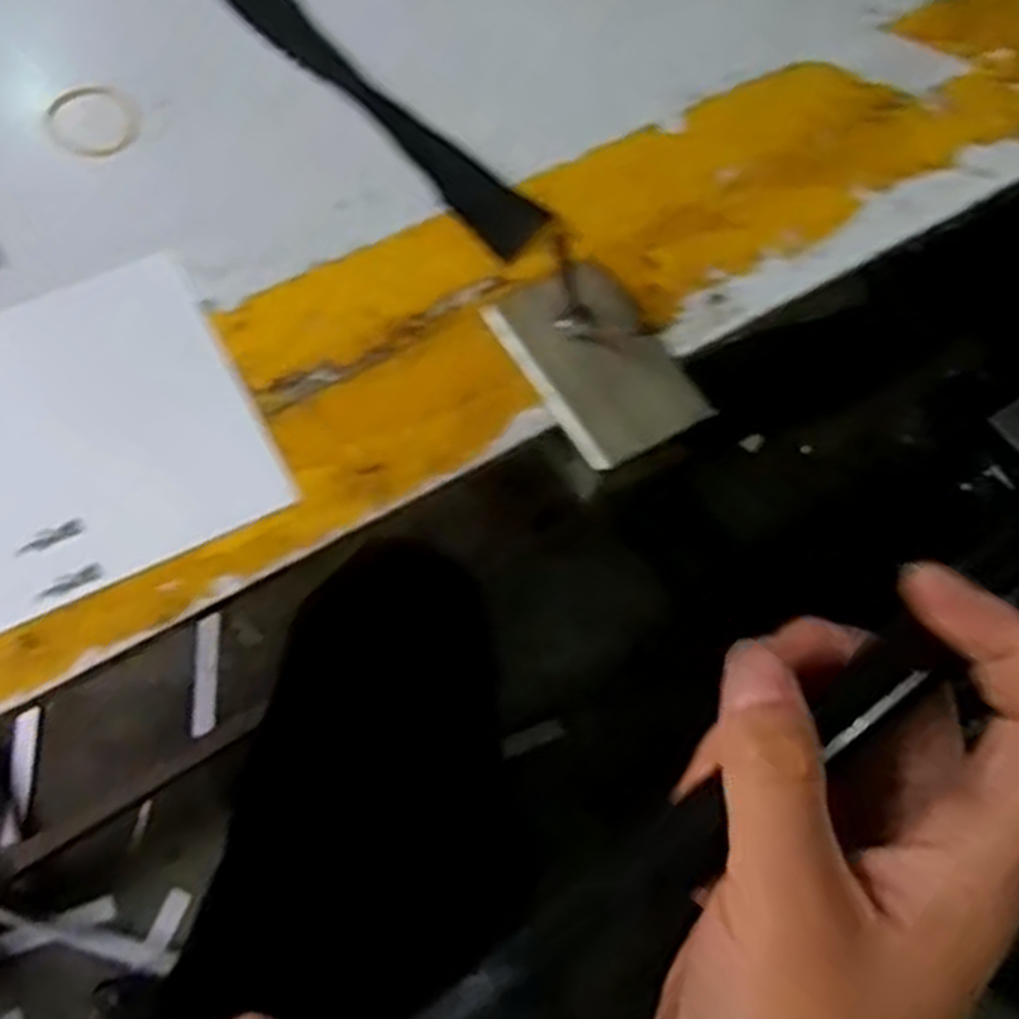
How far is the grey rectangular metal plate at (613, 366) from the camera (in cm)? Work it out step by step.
Edges: (537, 279), (656, 447)
Actual size ≈ 8.4 cm
Size in pixels = √((656 - 537)² + (447 - 279)²) = 206 px
Focal length ≈ 1060 px
Depth = focal length · actual size / size in pixels = 1060 · 8.4 / 206 = 43.2 cm
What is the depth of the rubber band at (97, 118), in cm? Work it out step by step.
Edges: (44, 122), (139, 122)
Actual size ≈ 4.3 cm
Size in pixels = 139 - 44 = 95 px
Depth = focal length · actual size / size in pixels = 1060 · 4.3 / 95 = 48.0 cm
